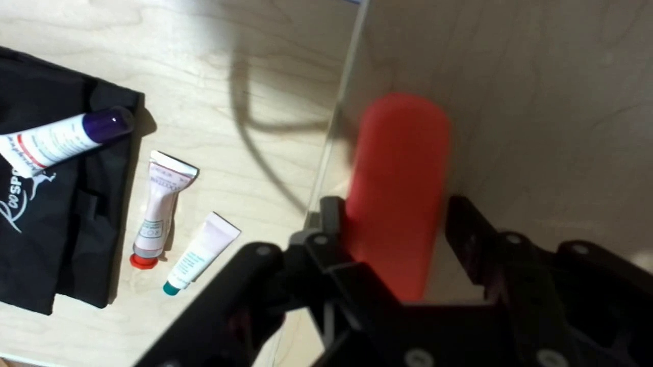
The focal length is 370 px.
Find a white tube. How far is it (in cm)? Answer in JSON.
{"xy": [218, 233], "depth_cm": 26.0}
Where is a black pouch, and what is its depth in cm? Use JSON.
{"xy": [62, 204], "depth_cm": 24.1}
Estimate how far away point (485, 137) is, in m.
0.156
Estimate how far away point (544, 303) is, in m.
0.088
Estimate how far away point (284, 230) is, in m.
0.261
